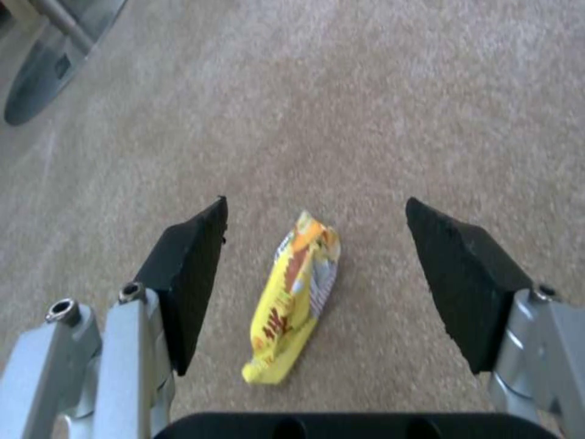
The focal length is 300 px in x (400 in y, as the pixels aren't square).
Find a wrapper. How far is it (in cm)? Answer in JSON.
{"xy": [297, 293], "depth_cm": 20.8}
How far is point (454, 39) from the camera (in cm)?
27.3
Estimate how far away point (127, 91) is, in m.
0.557
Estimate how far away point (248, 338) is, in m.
0.257
